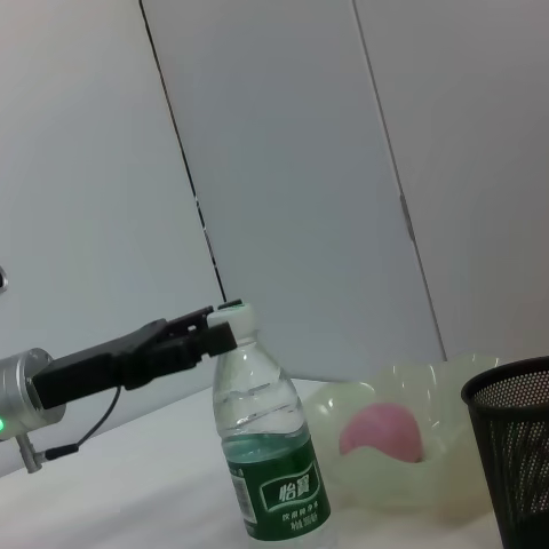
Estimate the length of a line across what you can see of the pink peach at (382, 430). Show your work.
True size ~ 5.7 cm
Endpoints: (347, 426), (419, 435)
Apparent size = sqrt((419 - 347)**2 + (435 - 426)**2) = 73 px
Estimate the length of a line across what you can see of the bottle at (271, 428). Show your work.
True size ~ 5.6 cm
Endpoints: (222, 442), (304, 419)
Apparent size = sqrt((304 - 222)**2 + (442 - 419)**2) = 85 px
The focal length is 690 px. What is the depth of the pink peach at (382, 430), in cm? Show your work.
Depth = focal length * true size / apparent size = 690 * 5.7 / 73 = 53.9 cm
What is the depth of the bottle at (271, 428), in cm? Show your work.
Depth = focal length * true size / apparent size = 690 * 5.6 / 85 = 45.5 cm
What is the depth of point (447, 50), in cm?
59.7
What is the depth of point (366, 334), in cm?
79.2
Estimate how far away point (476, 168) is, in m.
0.606
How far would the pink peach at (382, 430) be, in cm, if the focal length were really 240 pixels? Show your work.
Depth = focal length * true size / apparent size = 240 * 5.7 / 73 = 18.7 cm
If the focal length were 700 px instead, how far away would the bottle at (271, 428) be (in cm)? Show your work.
Depth = focal length * true size / apparent size = 700 * 5.6 / 85 = 46.1 cm
